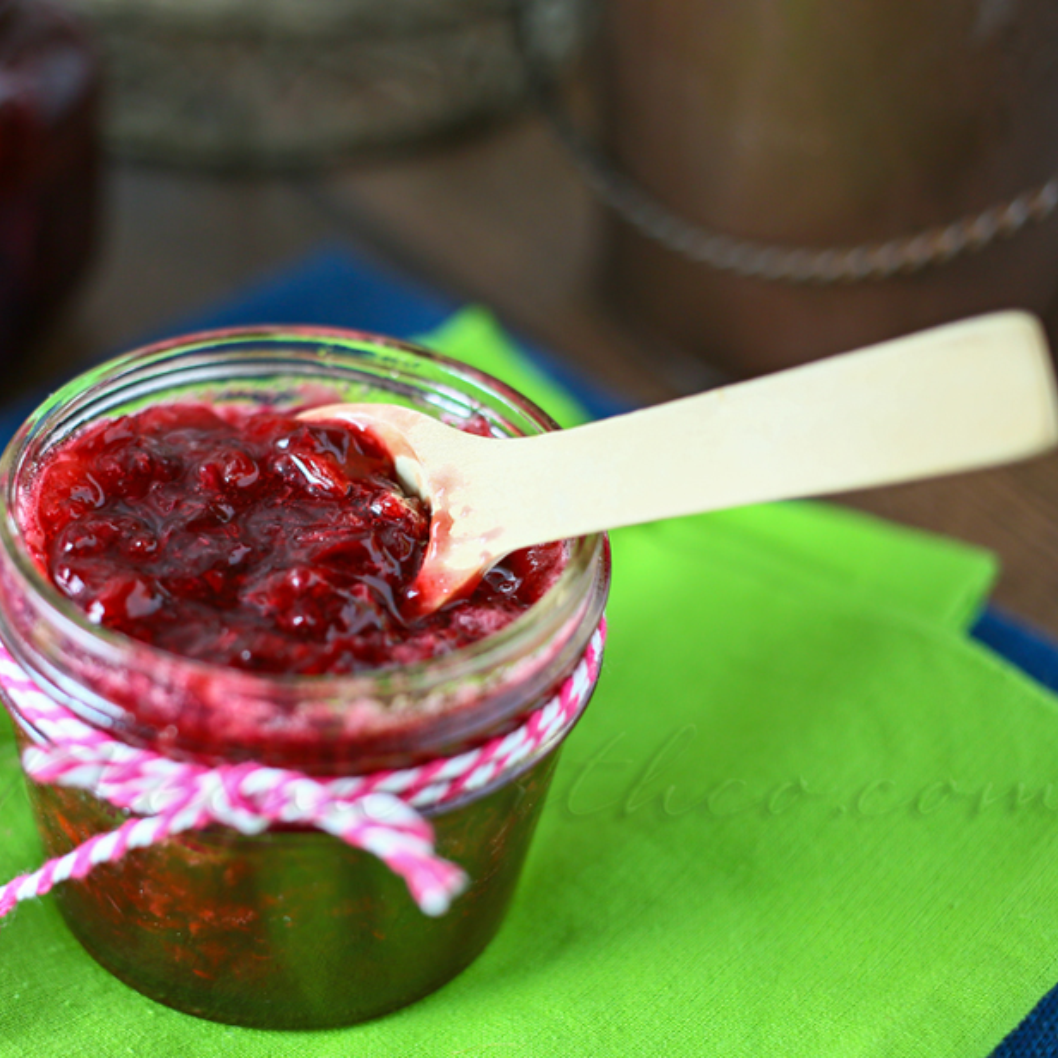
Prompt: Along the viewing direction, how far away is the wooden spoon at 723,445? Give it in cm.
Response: 22.3 cm.

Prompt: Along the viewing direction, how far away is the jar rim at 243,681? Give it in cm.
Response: 21.3 cm.

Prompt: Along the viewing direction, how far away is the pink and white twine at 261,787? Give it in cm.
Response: 21.6 cm.

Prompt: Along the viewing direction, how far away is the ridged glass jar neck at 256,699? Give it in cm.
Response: 21.5 cm.

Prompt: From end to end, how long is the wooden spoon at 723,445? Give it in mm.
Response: 85 mm.

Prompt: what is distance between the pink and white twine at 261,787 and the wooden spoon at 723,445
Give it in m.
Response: 0.065 m.

